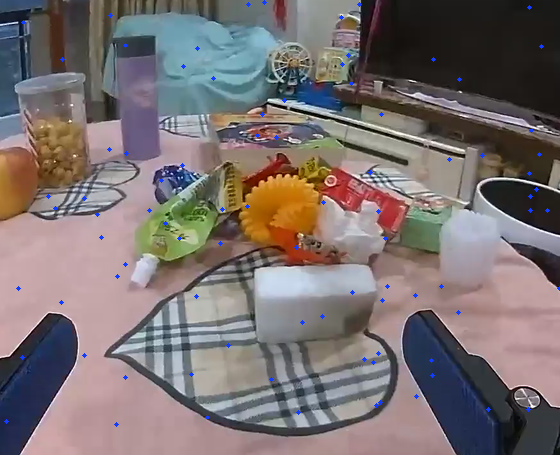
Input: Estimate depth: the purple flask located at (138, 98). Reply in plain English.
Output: 53 cm or so.
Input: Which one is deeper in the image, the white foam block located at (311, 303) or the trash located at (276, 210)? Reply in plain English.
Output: The trash is farther.
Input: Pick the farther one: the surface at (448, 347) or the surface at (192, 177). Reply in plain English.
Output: Looks like the surface at (192, 177).
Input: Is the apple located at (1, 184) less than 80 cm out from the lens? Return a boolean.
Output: true
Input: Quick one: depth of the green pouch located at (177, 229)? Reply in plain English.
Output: Approximately 31 cm.
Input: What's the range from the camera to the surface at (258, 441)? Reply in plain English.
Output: Somewhere near 18 cm.
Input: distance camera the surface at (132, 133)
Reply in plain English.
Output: Close to 55 cm.
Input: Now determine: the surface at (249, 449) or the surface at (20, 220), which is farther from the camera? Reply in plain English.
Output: The surface at (20, 220) is further.
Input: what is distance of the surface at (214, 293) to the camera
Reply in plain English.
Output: Roughly 30 cm from the viewpoint.
